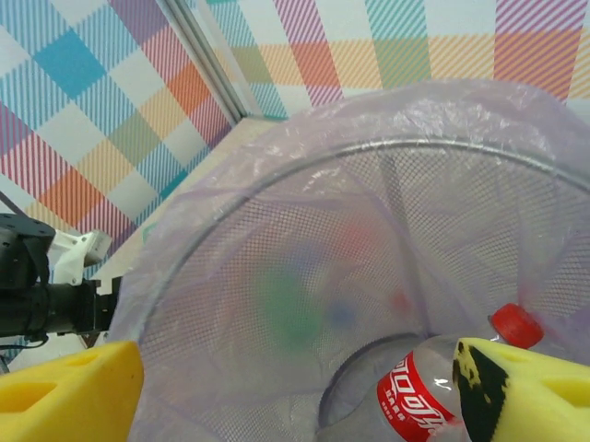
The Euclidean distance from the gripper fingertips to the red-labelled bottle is 219 millimeters.
